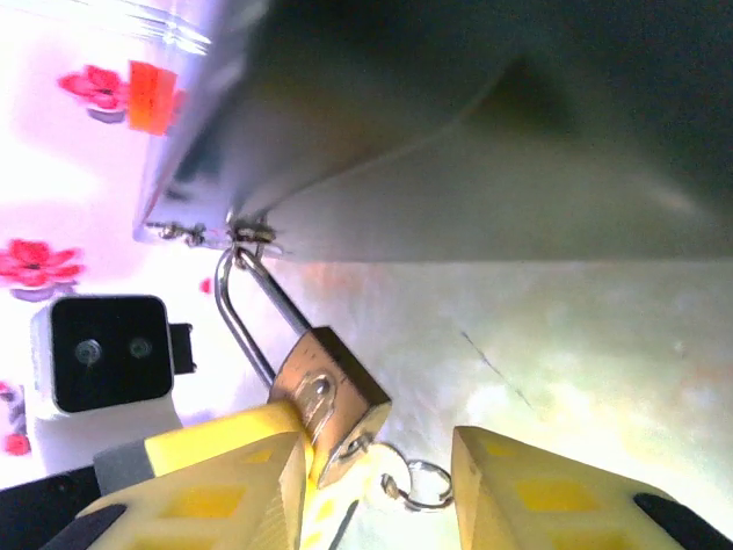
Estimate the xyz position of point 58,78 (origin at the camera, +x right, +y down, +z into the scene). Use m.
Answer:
(-0.443, -0.283, 0.646)

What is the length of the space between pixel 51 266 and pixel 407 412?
62.5 centimetres

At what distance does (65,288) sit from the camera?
0.625 meters

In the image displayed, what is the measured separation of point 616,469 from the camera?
11.2cm

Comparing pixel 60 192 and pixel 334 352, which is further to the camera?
pixel 60 192

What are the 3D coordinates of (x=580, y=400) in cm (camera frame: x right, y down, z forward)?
(5.8, 3.4, 12.1)

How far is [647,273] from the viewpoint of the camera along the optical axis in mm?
106

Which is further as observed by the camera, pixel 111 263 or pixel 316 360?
pixel 111 263

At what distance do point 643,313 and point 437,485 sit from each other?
10.8cm

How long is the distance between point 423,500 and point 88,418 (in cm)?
13.0

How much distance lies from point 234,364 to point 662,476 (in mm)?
458

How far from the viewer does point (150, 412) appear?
0.170 meters

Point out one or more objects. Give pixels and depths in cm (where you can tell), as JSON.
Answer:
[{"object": "small silver ring", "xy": [421, 483]}, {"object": "brass padlock", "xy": [326, 396], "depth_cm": 10.2}]

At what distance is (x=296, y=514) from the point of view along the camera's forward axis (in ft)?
0.278

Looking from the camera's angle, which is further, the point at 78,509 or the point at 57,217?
the point at 57,217

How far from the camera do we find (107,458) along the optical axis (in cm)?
12.2

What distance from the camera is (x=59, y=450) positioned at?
0.152m

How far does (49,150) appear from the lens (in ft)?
2.077
